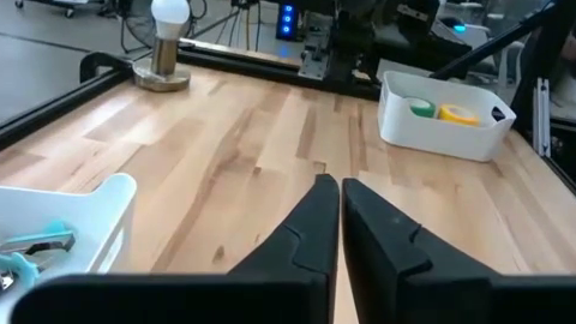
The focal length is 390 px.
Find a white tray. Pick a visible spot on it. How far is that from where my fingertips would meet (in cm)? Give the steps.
Where the fingertips would meet: at (340, 194), depth: about 11.0 cm
White tray: at (430, 135), depth: about 61.9 cm
Ahead = object depth - fingertip depth = 61.9 - 11.0 = 50.9 cm
Right of the fingertips: about 19.0 cm
Down from the fingertips: about -0.5 cm
Distance = sqrt(ahead^2 + right^2 + down^2) = sqrt(50.9^2 + 19.0^2 + (-0.5)^2) = 54.3 cm
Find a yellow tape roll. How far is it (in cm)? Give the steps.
Position in the image: (454, 114)
Edges: (439, 110), (476, 118)
Span in the image = sqrt((476 - 439)^2 + (118 - 110)^2) = 38 px
Physical span: about 6.5 cm
Distance from the camera = focal length * physical span / span in the image = 390 * 6.5 / 38 = 66.7 cm
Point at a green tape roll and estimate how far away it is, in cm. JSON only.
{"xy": [423, 108], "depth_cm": 65.5}
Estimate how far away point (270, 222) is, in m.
0.413
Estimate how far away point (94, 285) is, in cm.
3.5
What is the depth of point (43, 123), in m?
0.497
